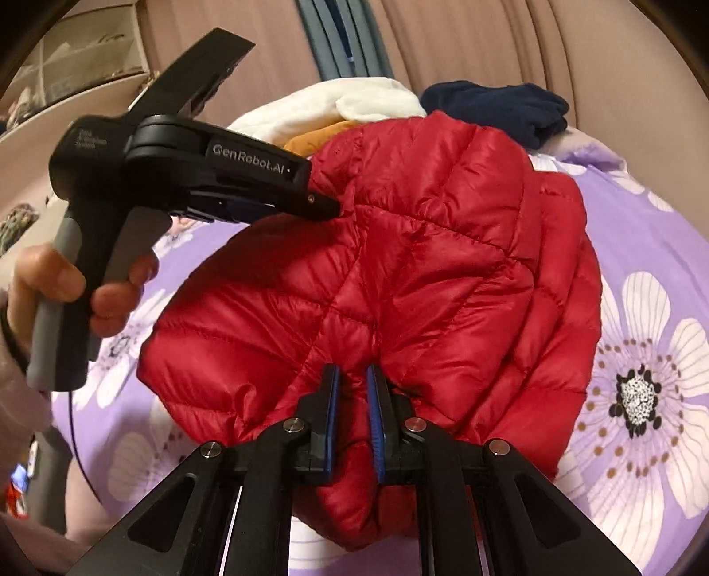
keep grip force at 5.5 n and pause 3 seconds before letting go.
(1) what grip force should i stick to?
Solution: stick to a grip force of 5.5 n.
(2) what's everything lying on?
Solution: it's all on a purple fabric with big white flowers, which looks like bedding.
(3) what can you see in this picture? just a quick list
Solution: red puffer jacket, folded white, navy and mustard fabrics, floral bedding, handheld gripper, another black gripper, a hand
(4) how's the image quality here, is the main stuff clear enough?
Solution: yeah, the middle of the shot is fairly clear and well lit, though the background is a bit soft.
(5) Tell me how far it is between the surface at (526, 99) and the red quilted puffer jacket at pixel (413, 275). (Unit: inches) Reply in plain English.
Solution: 21.7 inches or so.
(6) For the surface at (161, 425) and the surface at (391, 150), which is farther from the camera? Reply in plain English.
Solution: The surface at (161, 425) is farther.
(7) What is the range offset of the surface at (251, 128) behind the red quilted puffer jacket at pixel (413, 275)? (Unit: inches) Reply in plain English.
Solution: by 18.2 inches
